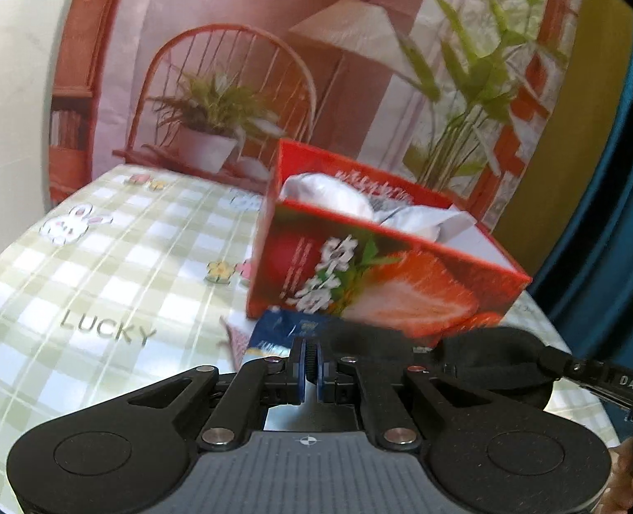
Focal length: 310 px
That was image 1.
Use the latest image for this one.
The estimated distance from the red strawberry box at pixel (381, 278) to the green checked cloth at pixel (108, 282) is 27.4 cm.
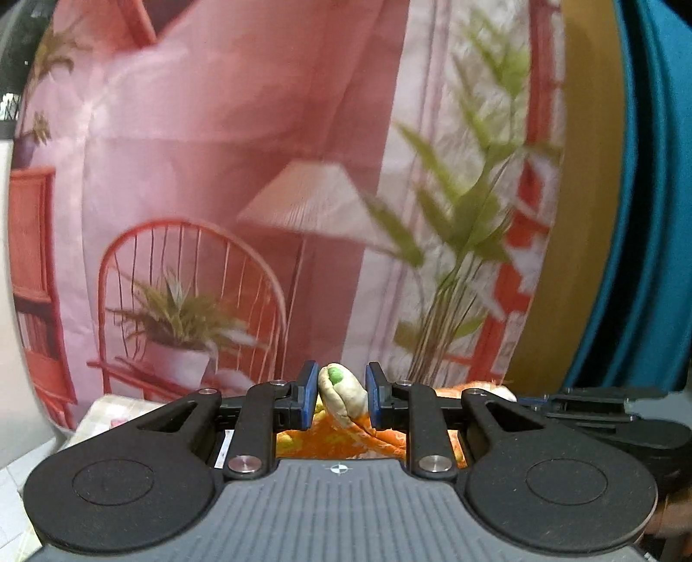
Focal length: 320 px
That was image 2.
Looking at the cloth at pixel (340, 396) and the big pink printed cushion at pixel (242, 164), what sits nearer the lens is the cloth.
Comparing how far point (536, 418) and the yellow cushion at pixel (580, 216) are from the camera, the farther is the yellow cushion at pixel (580, 216).
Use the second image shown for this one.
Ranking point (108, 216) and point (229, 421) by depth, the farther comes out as point (108, 216).
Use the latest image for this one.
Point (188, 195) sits 49.9 cm from the camera.
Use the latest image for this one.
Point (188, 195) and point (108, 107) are 26.9 cm apart.
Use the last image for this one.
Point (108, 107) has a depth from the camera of 42.4 cm.
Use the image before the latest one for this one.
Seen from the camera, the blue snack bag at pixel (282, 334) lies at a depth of 26.5 cm.
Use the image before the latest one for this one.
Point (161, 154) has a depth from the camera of 65.8 cm.
